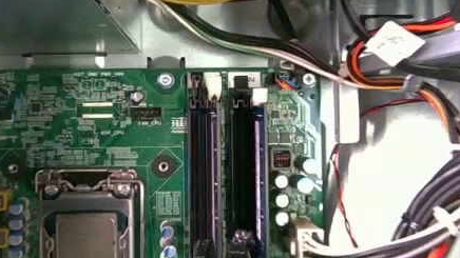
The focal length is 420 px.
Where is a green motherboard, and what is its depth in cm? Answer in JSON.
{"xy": [21, 193], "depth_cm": 20.7}
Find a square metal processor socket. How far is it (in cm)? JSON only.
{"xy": [87, 237], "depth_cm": 20.3}
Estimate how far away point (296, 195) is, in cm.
20.7
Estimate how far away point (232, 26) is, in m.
0.224
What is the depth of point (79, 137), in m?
0.210
